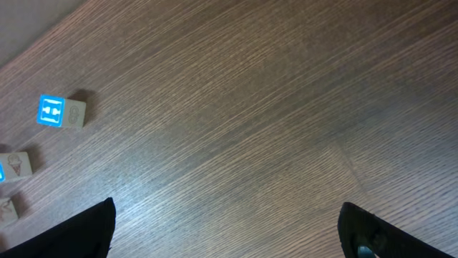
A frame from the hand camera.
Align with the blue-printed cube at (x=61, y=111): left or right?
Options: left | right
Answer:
left
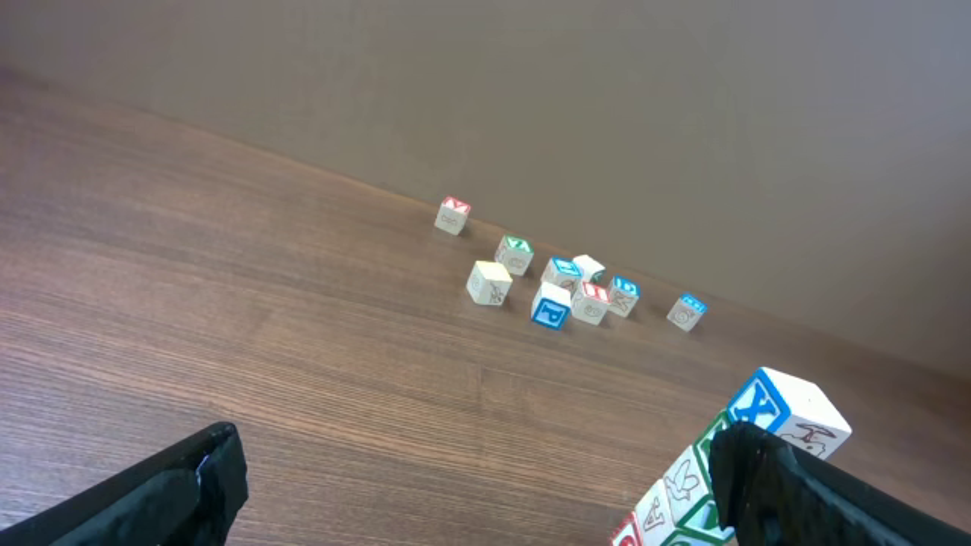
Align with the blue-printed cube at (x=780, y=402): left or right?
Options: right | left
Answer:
right
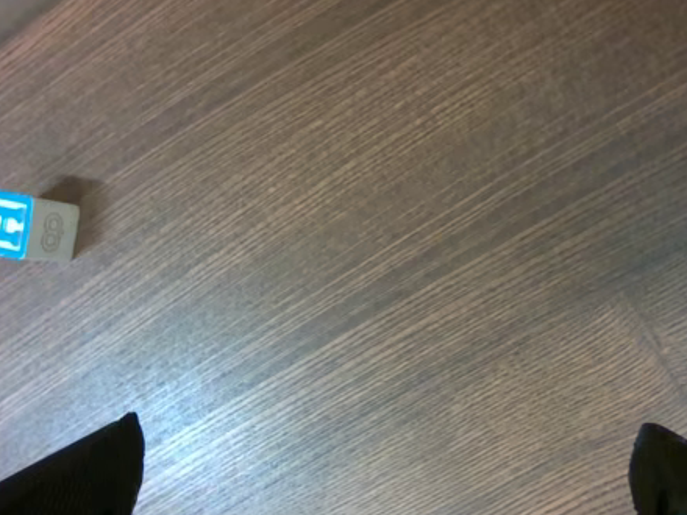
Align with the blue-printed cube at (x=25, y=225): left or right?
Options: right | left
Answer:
left
